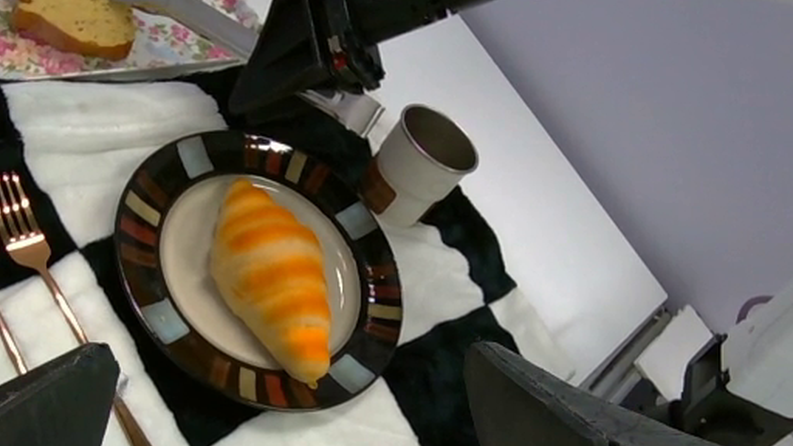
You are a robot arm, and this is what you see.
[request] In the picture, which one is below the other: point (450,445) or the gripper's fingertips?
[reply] point (450,445)
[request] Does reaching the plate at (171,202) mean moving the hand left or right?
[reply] left
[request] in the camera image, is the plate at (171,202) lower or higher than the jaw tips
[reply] higher
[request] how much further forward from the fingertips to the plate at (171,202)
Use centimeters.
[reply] roughly 22.8 centimeters
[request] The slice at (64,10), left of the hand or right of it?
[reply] left
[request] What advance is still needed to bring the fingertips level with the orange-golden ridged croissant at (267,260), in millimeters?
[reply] roughly 176 millimeters
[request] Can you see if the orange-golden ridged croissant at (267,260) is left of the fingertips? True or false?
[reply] true
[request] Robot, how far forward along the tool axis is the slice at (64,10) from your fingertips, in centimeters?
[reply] roughly 36.2 centimeters
